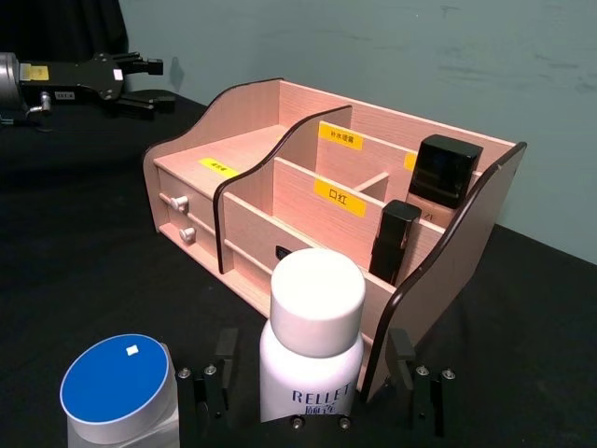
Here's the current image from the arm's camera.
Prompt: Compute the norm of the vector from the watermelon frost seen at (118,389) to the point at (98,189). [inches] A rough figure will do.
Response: 14in

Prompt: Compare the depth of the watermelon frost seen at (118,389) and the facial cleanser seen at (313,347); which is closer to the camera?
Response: The facial cleanser

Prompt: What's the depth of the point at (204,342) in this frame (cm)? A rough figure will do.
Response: 28cm

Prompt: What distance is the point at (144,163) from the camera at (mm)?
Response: 354mm

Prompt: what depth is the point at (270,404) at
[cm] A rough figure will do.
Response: 16cm

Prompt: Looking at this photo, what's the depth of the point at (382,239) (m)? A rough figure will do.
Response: 0.23m

